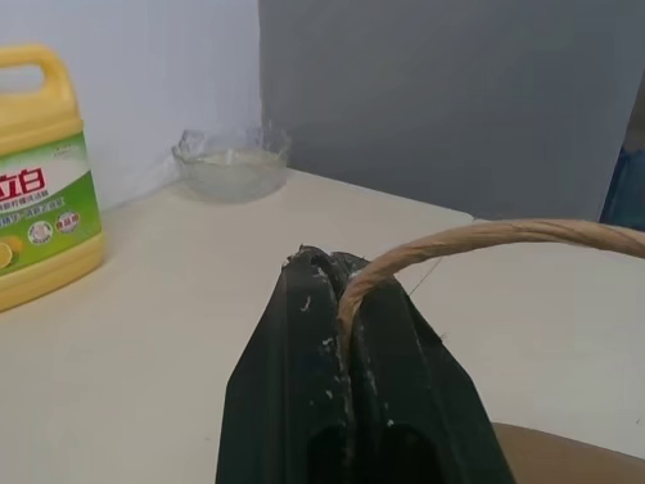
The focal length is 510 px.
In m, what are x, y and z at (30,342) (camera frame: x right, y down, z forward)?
(-0.248, 0.085, 0.414)

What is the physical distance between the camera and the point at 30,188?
419 millimetres

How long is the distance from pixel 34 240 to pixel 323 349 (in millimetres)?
454

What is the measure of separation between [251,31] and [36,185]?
45.7 cm

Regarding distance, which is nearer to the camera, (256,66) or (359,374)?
(359,374)

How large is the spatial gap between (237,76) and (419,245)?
74.5 centimetres

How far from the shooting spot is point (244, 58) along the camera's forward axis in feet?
2.511

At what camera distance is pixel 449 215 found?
62.4 centimetres

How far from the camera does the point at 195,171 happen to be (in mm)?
639

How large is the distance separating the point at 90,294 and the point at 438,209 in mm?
413

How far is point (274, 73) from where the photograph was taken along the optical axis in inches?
31.47

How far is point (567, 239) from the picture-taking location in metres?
0.069

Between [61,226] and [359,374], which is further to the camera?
[61,226]

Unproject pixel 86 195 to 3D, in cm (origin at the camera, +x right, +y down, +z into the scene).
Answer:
(-22.7, -4.4, 47.0)

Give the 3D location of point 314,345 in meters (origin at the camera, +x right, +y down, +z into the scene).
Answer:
(-0.001, 0.013, 0.065)

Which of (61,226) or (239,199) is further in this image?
(239,199)

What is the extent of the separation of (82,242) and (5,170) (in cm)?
10.4

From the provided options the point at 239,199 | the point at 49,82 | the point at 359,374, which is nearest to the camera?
the point at 359,374

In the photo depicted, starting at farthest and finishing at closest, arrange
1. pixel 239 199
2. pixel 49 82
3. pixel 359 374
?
1. pixel 239 199
2. pixel 49 82
3. pixel 359 374

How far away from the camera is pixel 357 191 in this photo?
68.9 centimetres

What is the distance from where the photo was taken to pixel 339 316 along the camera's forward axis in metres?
0.070

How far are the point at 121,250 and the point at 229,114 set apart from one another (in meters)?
0.317

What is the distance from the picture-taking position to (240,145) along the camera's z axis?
75.9 cm
